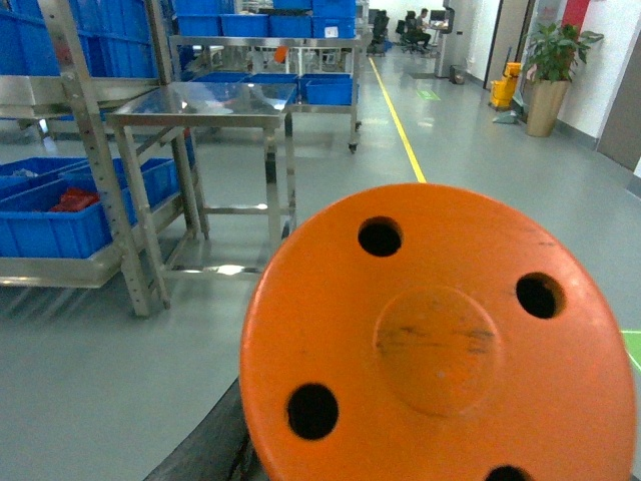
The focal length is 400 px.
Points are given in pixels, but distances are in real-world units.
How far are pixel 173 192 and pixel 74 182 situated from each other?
1.598 feet

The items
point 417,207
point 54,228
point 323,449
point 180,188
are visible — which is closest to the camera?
point 323,449

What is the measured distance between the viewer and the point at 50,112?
109.2 cm

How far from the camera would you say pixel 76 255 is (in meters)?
1.303

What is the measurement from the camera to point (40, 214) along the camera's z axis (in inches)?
48.62

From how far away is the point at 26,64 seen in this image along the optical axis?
3.617 ft

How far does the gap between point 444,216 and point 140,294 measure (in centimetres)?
161.8

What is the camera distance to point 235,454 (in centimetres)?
7.3

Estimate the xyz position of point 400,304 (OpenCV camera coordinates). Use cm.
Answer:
(1.4, 1.0, 7.7)

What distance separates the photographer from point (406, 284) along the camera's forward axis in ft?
0.261

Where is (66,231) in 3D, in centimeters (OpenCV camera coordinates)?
(-83.0, -5.6, 126.8)

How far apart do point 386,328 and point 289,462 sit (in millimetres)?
28

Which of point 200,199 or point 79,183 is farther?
point 200,199

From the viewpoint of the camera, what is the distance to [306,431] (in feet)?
0.239

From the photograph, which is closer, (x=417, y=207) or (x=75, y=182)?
(x=417, y=207)

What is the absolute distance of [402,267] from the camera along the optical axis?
0.267 feet

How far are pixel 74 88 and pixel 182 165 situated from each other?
772mm
